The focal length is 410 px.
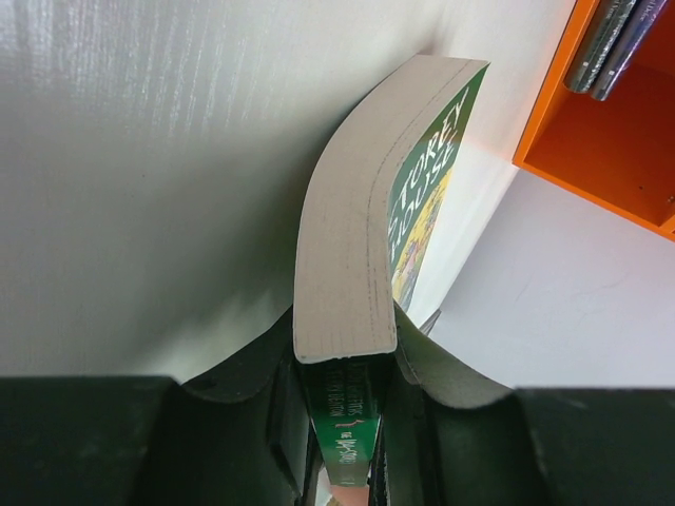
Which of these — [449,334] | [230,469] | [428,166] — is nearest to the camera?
[230,469]

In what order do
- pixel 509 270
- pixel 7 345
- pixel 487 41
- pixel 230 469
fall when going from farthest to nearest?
pixel 509 270 > pixel 487 41 > pixel 7 345 > pixel 230 469

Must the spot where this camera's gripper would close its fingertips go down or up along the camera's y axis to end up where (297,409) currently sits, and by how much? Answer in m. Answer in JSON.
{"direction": "down", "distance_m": 0.017}

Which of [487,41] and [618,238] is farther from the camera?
[618,238]

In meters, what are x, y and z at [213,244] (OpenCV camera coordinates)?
(-0.035, -0.003, 0.113)

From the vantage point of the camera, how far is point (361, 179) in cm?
11.4

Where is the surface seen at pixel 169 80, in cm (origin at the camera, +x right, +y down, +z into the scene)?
(-3.2, -3.2, 7.6)

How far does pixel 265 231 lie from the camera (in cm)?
13.1

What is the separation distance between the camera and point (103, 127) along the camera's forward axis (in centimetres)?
7.0

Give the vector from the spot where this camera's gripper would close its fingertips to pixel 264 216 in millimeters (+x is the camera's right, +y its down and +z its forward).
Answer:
(-25, -31, -23)

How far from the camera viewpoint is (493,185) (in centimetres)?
49.9

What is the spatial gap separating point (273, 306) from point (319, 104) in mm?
84

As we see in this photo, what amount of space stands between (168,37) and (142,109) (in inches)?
0.52

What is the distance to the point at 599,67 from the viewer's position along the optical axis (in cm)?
38.4

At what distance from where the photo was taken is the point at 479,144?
317 mm

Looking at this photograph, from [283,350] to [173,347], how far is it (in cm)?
4.7

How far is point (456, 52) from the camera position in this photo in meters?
0.182

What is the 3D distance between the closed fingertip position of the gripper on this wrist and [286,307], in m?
0.038

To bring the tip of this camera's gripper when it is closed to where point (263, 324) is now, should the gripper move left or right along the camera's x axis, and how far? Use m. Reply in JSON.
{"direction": "left", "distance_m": 0.033}

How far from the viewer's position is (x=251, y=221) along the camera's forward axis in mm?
122

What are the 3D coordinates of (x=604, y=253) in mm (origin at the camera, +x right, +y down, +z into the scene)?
(413, 0, 643)

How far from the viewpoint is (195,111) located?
84 millimetres

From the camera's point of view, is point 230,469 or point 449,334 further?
point 449,334

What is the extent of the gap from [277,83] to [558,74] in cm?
38.9

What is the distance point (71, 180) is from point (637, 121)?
0.632m

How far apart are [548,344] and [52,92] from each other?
80.5cm
